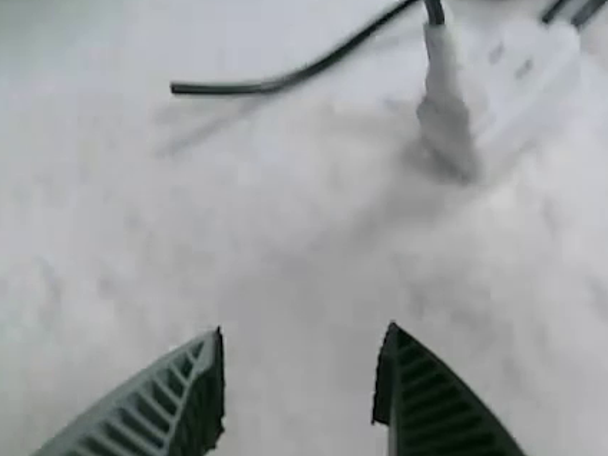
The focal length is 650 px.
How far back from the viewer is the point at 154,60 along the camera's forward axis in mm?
277

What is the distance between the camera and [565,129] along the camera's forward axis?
225 mm

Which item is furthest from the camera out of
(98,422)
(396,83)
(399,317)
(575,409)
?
(396,83)

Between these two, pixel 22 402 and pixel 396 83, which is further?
pixel 396 83

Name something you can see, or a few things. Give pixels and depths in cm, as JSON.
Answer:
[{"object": "white table", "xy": [19, 174], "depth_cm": 26.3}, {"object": "socket block", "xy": [519, 88], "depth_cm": 20.4}]

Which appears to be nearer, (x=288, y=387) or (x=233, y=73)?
(x=288, y=387)

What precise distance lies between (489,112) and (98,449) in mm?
154

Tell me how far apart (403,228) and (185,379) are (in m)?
0.126

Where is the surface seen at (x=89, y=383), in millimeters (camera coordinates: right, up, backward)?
(-72, -53, -215)

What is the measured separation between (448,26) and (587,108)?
0.076 meters

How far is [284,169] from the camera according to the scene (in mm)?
239

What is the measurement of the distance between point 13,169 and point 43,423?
110mm

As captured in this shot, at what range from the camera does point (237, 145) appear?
0.249 meters

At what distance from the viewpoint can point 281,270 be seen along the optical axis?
221mm

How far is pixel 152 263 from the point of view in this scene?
23.2 centimetres

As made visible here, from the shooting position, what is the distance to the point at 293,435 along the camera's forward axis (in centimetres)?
19.5

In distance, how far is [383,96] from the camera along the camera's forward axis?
24.5 cm

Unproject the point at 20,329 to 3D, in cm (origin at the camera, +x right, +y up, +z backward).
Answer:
(-10.3, -3.7, -22.9)
